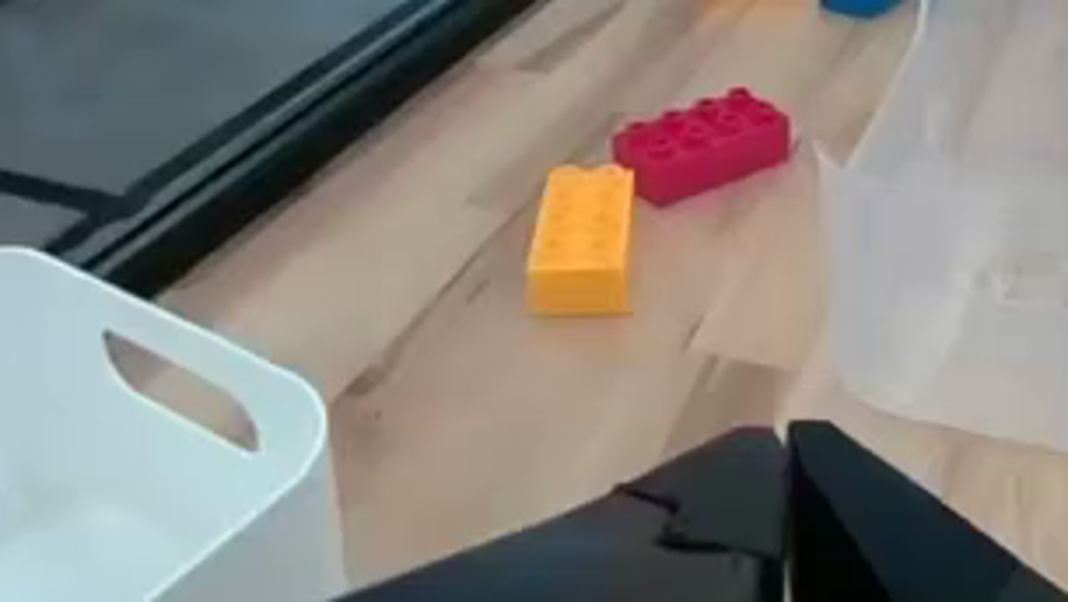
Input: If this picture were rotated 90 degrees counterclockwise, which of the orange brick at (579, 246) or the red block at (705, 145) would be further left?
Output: the red block
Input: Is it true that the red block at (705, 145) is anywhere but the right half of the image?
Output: no
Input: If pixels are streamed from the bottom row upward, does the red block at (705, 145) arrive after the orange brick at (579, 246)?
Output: yes
